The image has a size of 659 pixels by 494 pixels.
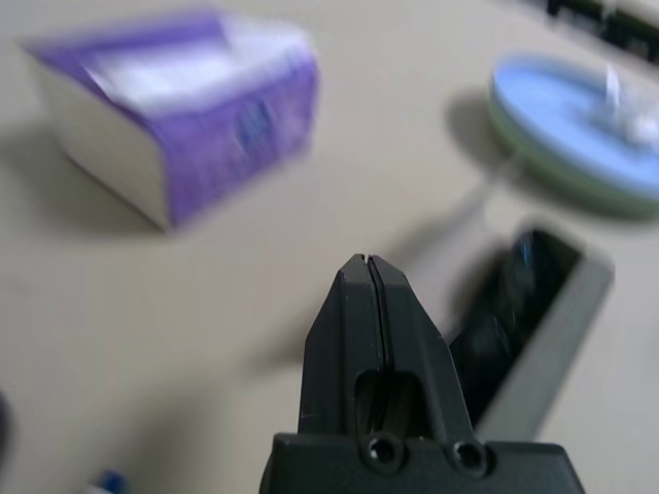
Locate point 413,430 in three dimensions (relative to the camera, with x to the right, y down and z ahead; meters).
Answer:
(0.016, 0.034, 0.077)

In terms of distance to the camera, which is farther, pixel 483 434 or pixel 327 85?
pixel 327 85

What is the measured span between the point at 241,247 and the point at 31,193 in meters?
0.114

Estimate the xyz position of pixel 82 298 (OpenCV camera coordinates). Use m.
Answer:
(-0.110, 0.022, 0.181)

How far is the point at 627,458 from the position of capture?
6.95 inches

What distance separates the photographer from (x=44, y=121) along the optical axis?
25.2 cm

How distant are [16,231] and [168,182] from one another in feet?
0.271

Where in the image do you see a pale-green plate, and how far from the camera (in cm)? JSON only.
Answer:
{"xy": [577, 193], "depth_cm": 29.7}

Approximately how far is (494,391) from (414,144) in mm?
205

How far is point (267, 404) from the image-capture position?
16.5cm

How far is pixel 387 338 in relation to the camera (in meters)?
0.086

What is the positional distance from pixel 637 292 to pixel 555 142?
0.112 meters

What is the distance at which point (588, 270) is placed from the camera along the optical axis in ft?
0.673

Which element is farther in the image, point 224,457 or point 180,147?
point 180,147

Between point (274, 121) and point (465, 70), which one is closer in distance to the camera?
point (274, 121)

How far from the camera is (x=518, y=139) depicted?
307 millimetres

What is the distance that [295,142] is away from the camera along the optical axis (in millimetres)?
264

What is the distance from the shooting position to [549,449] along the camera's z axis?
0.199ft
